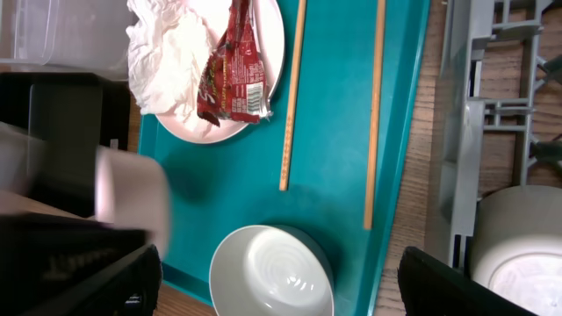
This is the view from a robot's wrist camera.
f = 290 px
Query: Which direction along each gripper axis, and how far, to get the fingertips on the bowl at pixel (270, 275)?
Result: left: 0.9 cm, then down: 16.0 cm, then forward: 14.2 cm
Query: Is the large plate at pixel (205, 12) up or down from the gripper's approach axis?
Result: up
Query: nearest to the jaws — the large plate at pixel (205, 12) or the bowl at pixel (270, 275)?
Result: bowl
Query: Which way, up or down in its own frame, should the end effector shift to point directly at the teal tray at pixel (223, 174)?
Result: down
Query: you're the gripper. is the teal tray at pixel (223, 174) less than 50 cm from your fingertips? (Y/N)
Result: Y
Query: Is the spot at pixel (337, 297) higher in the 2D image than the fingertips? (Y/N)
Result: N
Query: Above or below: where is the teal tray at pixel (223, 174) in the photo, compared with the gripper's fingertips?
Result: above
